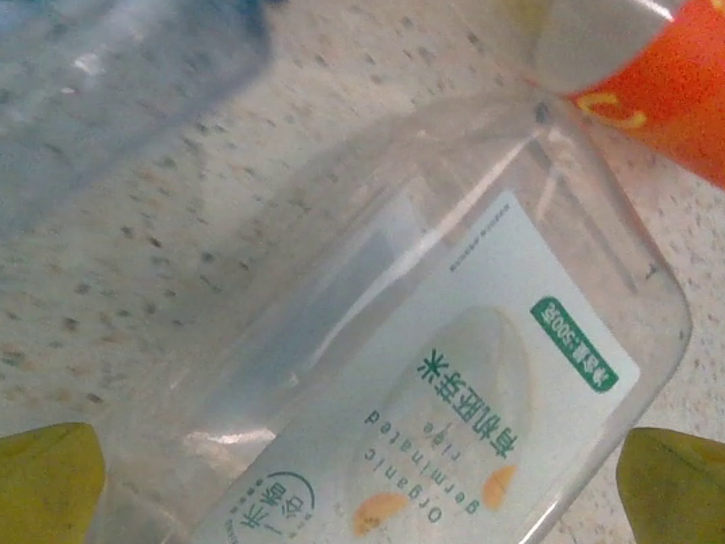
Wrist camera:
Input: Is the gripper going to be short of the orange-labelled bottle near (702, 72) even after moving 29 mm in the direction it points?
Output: Yes
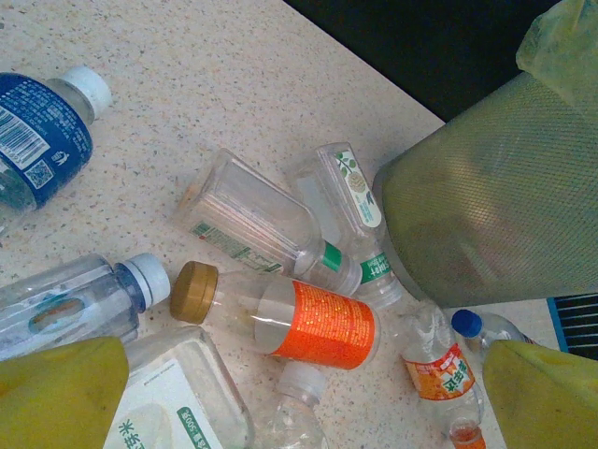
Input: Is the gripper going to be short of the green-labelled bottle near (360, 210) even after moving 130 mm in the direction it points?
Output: Yes
